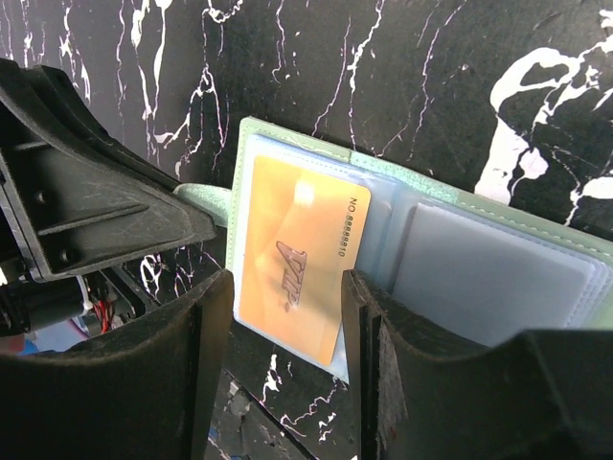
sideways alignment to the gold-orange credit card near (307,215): Right by 9 mm
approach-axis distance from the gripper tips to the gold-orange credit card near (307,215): 22 mm
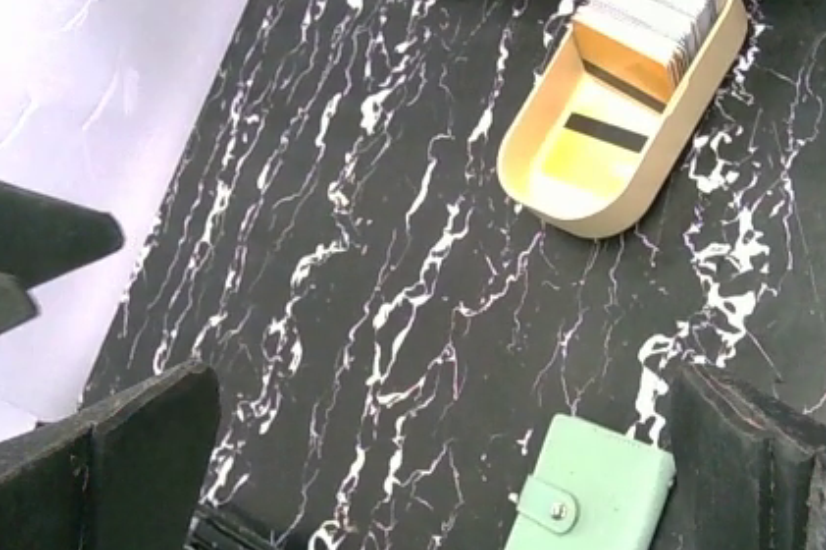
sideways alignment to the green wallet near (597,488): Right by 72 mm
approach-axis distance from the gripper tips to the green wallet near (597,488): 103 mm
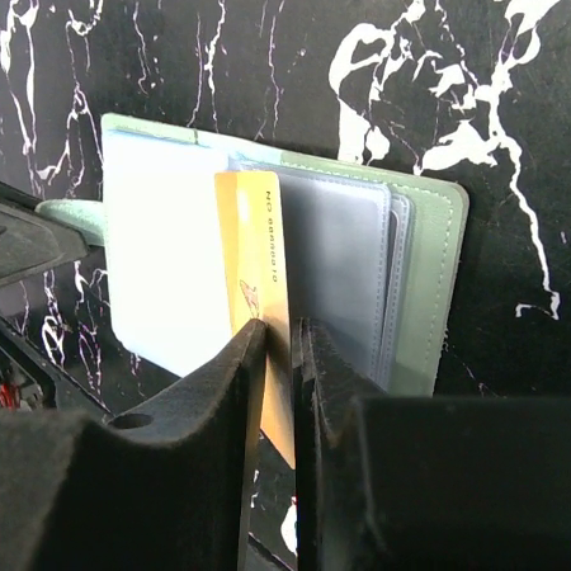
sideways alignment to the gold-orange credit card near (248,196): Left by 8 mm
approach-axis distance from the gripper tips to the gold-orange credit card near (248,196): 27 mm
